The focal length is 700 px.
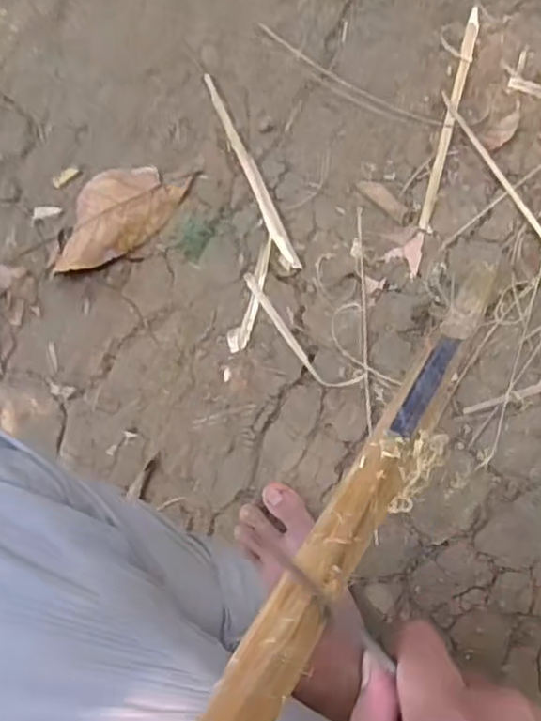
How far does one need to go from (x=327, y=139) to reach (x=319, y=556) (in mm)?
536

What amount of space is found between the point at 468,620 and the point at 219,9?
637 mm

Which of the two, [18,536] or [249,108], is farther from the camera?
[249,108]

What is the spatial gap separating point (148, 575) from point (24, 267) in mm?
452

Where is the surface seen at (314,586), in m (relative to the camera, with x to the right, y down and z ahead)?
(0.017, 0.087, 0.259)

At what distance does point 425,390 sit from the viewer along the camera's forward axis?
42.4cm

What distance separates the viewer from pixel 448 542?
650 mm

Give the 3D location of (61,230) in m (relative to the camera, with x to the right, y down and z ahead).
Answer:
(-0.201, -0.119, 0.805)

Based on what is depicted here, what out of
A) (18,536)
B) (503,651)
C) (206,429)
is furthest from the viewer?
(206,429)

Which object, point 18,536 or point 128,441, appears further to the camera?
point 128,441

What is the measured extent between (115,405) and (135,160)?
24.2 cm

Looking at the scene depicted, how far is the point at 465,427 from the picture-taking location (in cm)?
65.1

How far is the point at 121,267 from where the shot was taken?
2.563 feet

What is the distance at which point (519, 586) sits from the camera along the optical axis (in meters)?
0.632

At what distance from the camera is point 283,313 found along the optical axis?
28.40 inches

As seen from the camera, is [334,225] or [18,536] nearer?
[18,536]

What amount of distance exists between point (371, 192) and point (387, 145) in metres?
0.046

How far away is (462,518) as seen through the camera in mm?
647

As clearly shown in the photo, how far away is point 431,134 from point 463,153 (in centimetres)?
3.5

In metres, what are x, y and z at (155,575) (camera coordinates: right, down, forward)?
(-0.072, 0.140, 0.455)

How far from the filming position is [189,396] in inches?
29.51

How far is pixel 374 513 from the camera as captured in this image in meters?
0.312

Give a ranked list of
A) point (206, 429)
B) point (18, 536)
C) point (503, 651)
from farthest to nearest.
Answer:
point (206, 429), point (503, 651), point (18, 536)
